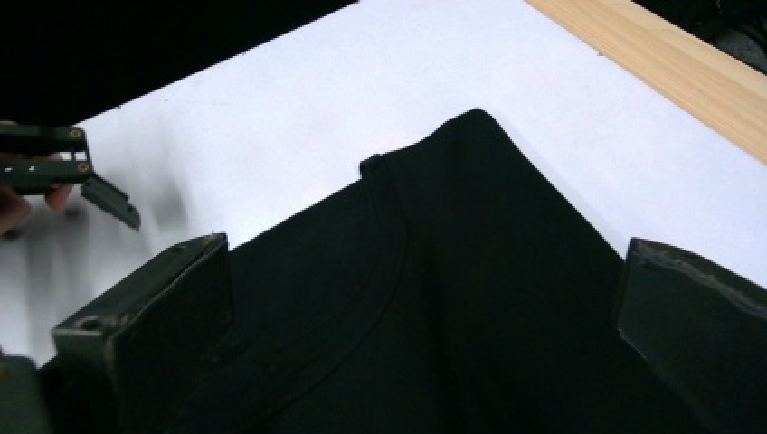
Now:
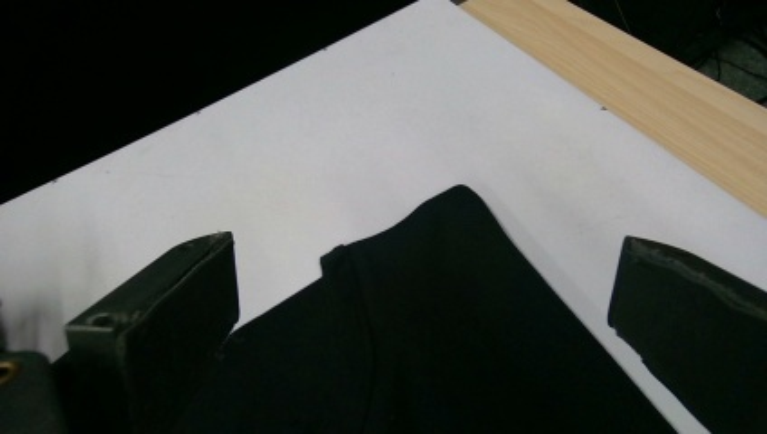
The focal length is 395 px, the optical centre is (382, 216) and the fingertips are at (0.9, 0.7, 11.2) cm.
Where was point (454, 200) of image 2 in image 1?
[472, 120]
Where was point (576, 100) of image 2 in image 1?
[576, 47]
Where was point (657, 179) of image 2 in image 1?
[641, 109]
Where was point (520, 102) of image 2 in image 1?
[529, 47]
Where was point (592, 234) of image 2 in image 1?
[586, 149]
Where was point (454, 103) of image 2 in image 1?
[472, 47]
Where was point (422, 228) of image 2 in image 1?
[446, 141]
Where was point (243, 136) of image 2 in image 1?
[286, 72]
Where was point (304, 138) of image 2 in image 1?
[341, 74]
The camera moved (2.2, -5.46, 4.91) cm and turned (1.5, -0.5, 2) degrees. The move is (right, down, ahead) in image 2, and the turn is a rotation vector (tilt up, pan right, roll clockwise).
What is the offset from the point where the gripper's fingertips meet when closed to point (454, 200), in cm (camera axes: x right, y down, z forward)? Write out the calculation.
In image 1: (472, 120)
Lens distortion: small
With the camera's turn undone = (472, 120) rotated by (-1.5, 0.5, -2) degrees = (472, 128)
Disparity in y = 128 − 200 = -72 px
Pixels from centre = 128 − 216 = -88 px
Depth = (focal length × move down − pixels from centre × move ahead) ÷ disparity = (395 × (-5.46) − (-88) × 4.91) ÷ (-72) = (-2156.7 − (-432.08)) ÷ (-72) = -1724.62 ÷ (-72) = 24.0 cm
Right of the camera = (x − centre x) × depth ÷ focal length = (454 − 382) × 24.0 ÷ 395 = 4.4 cm
Down from the camera = (y − centre y) × depth ÷ focal length = (200 − 216) × 24.0 ÷ 395 = -1.0 cm
From the fingertips = (right, down, depth) − fingertips = (4.4, -1.0, 24.0) − (0.9, 0.7, 11.2) = (3.5, -1.7, 12.8) cm
Would closing now pinch that exact spot? no
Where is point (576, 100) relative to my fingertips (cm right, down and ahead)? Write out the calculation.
In image 1: (576, 47)
Lens distortion: small
With the camera's turn undone = (576, 47) rotated by (-1.5, 0.5, -2) degrees = (572, 52)
Disparity in y = 52 − 100 = -48 px
Pixels from centre = 52 − 216 = -164 px
Depth = (focal length × move down − pixels from centre × move ahead) ÷ disparity = (395 × (-5.46) − (-164) × 4.91) ÷ (-48) = (-2156.7 − (-805.24)) ÷ (-48) = -1351.46 ÷ (-48) = 28.2 cm
Right of the camera = (x − centre x) × depth ÷ focal length = (576 − 382) × 28.2 ÷ 395 = 13.9 cm
Down from the camera = (y − centre y) × depth ÷ focal length = (100 − 216) × 28.2 ÷ 395 = -8.3 cm
From the fingertips = (right, down, depth) − fingertips = (13.9, -8.3, 28.2) − (0.9, 0.7, 11.2) = (13.0, -9.0, 17.0) cm
Would closing now pinch that exact spot? no
